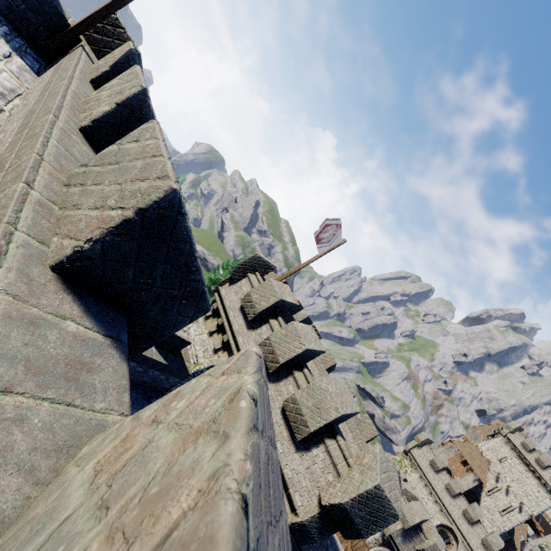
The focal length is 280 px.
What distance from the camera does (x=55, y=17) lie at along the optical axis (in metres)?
6.00

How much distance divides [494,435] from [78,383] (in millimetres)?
72095

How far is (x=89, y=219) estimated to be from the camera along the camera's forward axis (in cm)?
189

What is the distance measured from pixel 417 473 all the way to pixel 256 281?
148 ft

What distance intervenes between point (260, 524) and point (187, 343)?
12.2 m

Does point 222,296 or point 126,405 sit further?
point 222,296

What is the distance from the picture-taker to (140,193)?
1817 mm

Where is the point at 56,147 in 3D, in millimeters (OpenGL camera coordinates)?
(-2123, 1239, -2670)

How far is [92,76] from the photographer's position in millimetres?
5004

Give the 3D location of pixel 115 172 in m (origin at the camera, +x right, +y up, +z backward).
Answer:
(-1.25, 0.81, -2.16)

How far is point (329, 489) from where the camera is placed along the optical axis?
8.24 meters

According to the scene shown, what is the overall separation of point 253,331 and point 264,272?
3282 millimetres

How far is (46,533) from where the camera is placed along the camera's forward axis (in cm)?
79

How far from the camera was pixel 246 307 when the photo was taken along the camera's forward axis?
1269 cm

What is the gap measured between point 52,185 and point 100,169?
400 mm

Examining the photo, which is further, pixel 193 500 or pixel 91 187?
pixel 91 187

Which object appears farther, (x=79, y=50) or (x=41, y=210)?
(x=79, y=50)

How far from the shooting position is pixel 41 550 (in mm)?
725

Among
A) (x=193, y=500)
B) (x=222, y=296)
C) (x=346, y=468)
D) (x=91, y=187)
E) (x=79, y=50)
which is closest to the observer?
(x=193, y=500)

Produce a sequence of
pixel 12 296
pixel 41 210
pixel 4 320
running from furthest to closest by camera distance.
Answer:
pixel 41 210, pixel 12 296, pixel 4 320

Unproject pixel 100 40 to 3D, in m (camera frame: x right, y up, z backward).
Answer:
(-4.23, 5.66, -6.65)

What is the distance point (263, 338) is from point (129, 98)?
32.6ft

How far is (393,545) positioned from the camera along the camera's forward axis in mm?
23984
